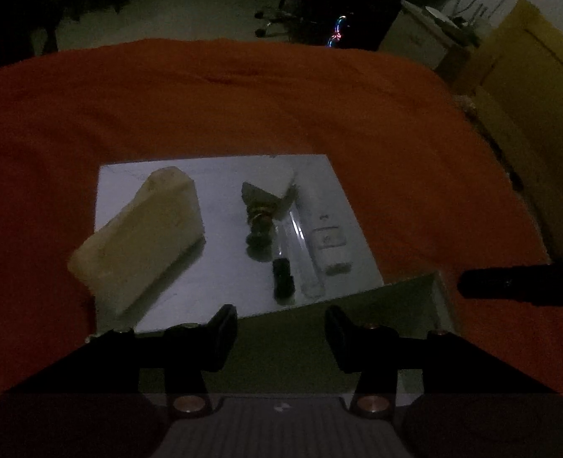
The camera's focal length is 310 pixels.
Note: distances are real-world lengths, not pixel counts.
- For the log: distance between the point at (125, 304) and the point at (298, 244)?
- around 8.4 inches
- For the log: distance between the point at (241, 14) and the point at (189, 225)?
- around 78.3 inches
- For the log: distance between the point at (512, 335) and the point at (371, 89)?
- around 24.8 inches
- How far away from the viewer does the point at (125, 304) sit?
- around 11.2 inches
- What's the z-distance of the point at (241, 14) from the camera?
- around 66.8 inches
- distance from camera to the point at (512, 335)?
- around 16.7 inches
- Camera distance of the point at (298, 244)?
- around 15.0 inches
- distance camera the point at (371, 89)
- around 27.0 inches
